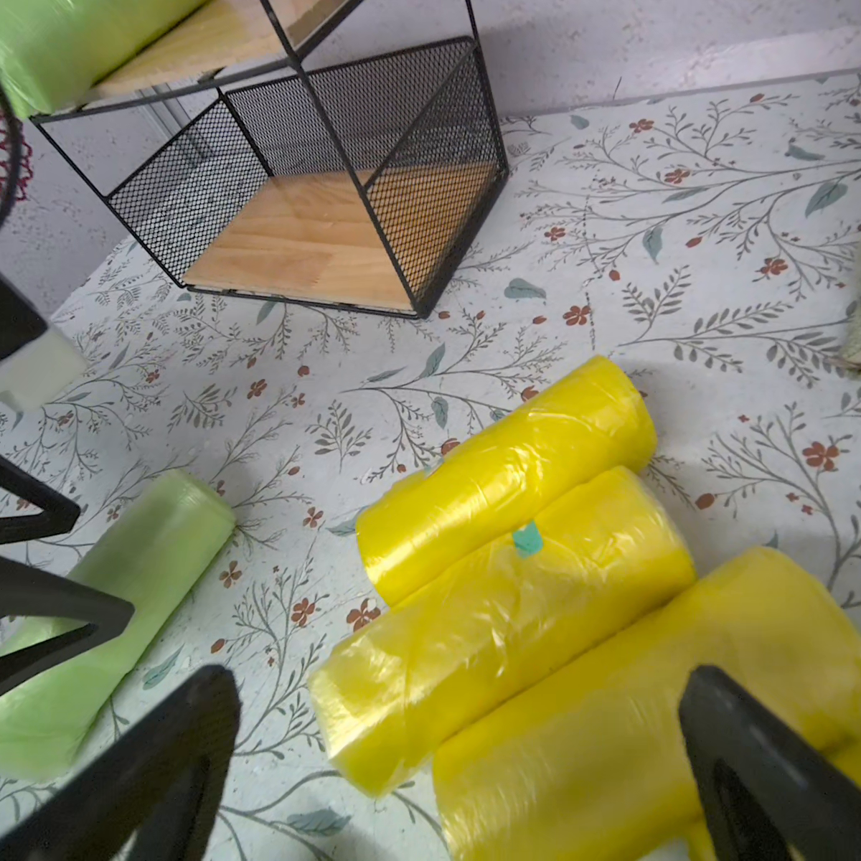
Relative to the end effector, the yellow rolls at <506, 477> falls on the right.
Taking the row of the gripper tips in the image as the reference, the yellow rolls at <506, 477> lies above it.
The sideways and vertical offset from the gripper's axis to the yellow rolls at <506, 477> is 1.9 centimeters right and 2.2 centimeters down.
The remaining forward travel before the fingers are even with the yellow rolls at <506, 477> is 10.9 centimeters.
